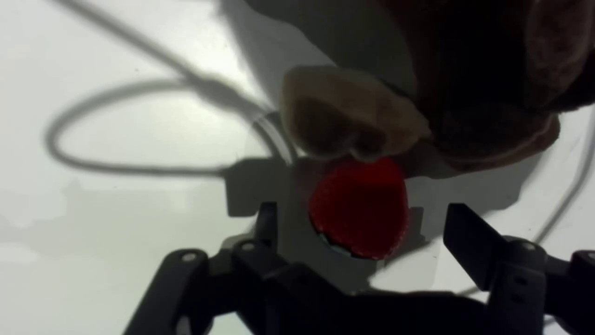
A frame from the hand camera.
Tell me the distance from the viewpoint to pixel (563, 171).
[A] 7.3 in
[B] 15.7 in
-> A
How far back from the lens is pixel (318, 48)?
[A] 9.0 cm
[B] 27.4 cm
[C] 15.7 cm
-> C
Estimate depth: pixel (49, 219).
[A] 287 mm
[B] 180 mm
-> B
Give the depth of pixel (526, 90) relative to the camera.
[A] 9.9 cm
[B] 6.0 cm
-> A
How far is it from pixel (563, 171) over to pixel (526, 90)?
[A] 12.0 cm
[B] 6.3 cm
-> A
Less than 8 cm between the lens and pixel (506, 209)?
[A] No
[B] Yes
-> A
